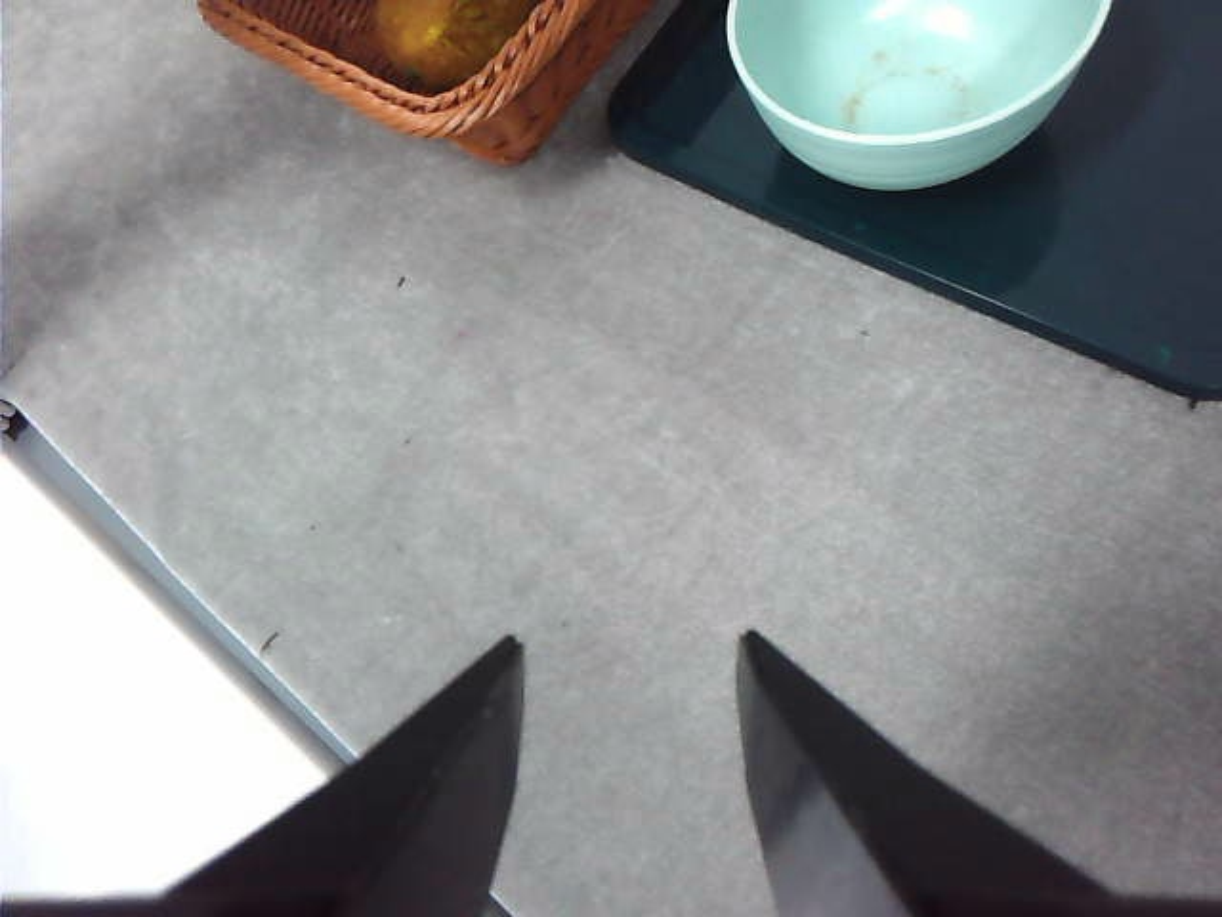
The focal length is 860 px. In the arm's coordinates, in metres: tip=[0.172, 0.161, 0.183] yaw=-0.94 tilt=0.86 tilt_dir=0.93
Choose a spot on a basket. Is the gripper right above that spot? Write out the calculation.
Basket: at (503, 113)
Where the gripper would land: (795, 771)
Error right in the picture ≈ -0.087 m
Error up in the picture ≈ 0.241 m
Picture right, in the arm's axes = (cos(yaw), sin(yaw)) = (cos(-0.94), sin(-0.94)) = (0.590, -0.808)
Picture up, in the arm's axes = (-sin(yaw), cos(yaw)) = (0.808, 0.590)
Move = error right × picture right + error up × picture up = -0.087 × (0.590, -0.808) + 0.241 × (0.808, 0.590) = (0.143, 0.212) m
Target = tip + move = (0.172, 0.161) + (0.143, 0.212) = (0.315, 0.373) m
Distance to move = √(0.143² + 0.212²) = 0.256 m
Lined up (within 0.02 m)? 0.256 ≥ 0.02, so no
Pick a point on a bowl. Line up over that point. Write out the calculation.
Bowl: at (888, 94)
Where the gripper would land: (795, 771)
Error right in the picture ≈ 0.057 m
Error up in the picture ≈ 0.244 m
Picture right, in the arm's axes = (cos(yaw), sin(yaw)) = (cos(-0.94), sin(-0.94)) = (0.590, -0.808)
Picture up, in the arm's axes = (-sin(yaw), cos(yaw)) = (0.808, 0.590)
Move = error right × picture right + error up × picture up = 0.057 × (0.590, -0.808) + 0.244 × (0.808, 0.590) = (0.231, 0.098) m
Target = tip + move = (0.172, 0.161) + (0.231, 0.098) = (0.403, 0.259) m
Distance to move = √(0.231² + 0.098²) = 0.251 m
Lined up to begin with (within 0.02 m)? 0.251 ≥ 0.02, so no
